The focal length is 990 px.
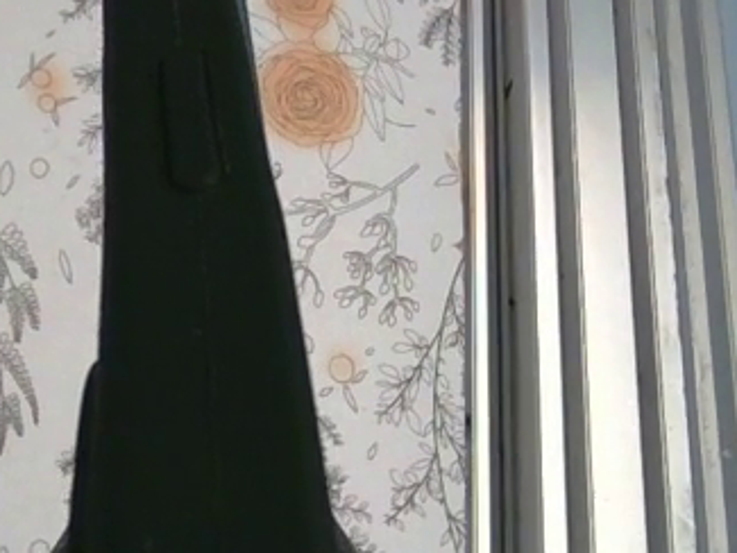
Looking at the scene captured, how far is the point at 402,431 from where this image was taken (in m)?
0.331

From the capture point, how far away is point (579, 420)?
358mm

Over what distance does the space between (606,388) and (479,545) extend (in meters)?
0.073

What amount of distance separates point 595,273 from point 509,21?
0.101 meters

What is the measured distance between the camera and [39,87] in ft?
1.003

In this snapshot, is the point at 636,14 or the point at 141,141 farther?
the point at 636,14

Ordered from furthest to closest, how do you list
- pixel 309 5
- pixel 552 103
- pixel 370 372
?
pixel 552 103 > pixel 309 5 > pixel 370 372

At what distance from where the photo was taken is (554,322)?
36.5 cm

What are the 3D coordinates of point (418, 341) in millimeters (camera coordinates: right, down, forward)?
(15, 21, 342)

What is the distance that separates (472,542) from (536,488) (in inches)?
1.14

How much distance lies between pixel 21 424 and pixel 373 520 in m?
0.114

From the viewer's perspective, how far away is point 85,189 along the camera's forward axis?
0.305 m

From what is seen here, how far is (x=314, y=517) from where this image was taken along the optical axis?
0.207ft

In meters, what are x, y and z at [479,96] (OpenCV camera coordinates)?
(0.040, -0.068, 0.376)

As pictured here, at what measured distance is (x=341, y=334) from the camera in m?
0.330

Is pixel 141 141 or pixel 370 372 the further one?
pixel 370 372

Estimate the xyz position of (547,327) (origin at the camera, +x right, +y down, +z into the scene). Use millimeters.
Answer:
(60, 17, 363)

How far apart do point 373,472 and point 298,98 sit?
129 millimetres

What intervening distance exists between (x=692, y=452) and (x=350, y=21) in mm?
193

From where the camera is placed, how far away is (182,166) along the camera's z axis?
76mm

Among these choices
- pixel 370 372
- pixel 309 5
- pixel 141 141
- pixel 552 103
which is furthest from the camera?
pixel 552 103

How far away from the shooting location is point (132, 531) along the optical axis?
0.196ft

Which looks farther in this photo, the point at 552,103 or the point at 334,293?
the point at 552,103
